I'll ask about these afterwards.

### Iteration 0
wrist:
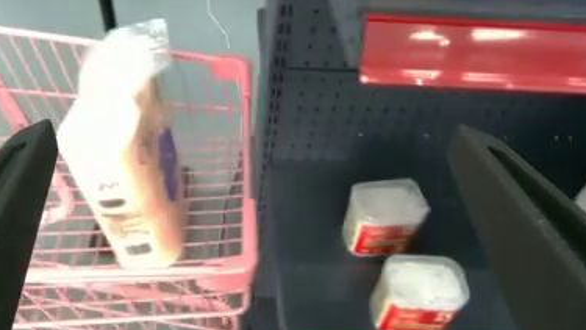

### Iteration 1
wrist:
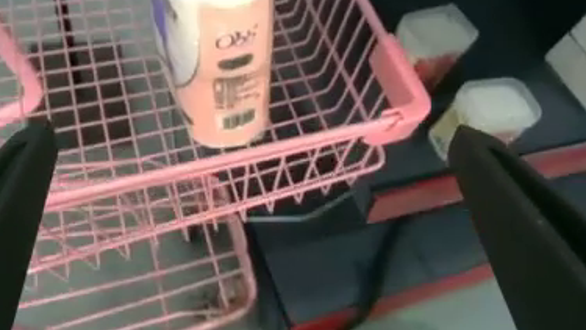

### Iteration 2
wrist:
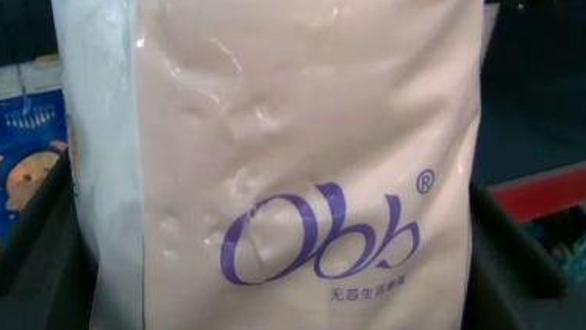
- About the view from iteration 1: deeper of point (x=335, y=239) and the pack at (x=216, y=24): point (x=335, y=239)
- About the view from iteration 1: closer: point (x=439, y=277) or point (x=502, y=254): point (x=502, y=254)
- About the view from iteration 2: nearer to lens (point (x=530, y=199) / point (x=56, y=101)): point (x=56, y=101)
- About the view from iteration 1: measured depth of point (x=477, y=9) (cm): 81
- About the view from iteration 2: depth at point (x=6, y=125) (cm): 30
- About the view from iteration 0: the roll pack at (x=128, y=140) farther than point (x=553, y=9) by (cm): 12
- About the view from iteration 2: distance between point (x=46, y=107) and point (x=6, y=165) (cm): 5
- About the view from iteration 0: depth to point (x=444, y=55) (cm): 31
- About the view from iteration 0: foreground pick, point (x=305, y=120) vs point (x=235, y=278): point (x=235, y=278)
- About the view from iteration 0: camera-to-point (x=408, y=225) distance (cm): 66
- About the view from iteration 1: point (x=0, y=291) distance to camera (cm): 9
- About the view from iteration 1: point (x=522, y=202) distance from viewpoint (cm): 11
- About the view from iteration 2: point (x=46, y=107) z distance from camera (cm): 31
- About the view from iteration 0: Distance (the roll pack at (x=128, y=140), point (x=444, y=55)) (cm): 26
